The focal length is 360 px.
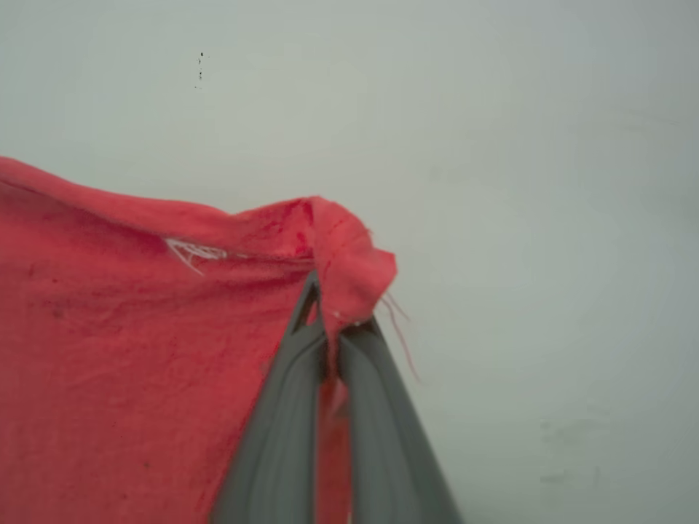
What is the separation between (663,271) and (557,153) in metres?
0.226

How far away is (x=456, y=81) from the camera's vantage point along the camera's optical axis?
384mm

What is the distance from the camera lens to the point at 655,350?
1.574 ft

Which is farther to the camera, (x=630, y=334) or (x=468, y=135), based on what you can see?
(x=630, y=334)

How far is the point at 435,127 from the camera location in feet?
1.272

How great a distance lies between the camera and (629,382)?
0.498 meters

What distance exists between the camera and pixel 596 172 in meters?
0.377

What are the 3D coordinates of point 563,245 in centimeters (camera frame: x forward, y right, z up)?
(47.2, 27.6, 2.1)

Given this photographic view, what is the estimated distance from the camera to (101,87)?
1.450 ft

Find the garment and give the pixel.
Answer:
(82, 306)

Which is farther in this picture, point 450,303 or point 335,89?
point 450,303

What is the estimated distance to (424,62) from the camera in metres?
0.388

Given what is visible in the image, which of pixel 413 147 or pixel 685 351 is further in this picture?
pixel 685 351

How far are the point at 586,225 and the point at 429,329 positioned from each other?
9.64 inches

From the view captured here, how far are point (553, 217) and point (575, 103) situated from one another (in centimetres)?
14.2

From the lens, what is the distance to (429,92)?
1.270ft

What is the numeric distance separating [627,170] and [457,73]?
203mm

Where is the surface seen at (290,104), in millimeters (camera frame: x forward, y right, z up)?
(419, -71, 188)
